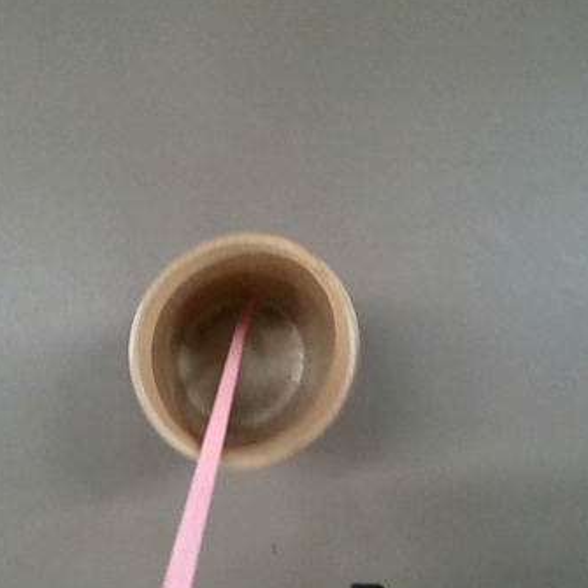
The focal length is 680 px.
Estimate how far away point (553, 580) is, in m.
0.35
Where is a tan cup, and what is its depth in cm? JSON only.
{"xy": [172, 306], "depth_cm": 28.4}
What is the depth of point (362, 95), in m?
0.37
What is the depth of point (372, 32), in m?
0.37
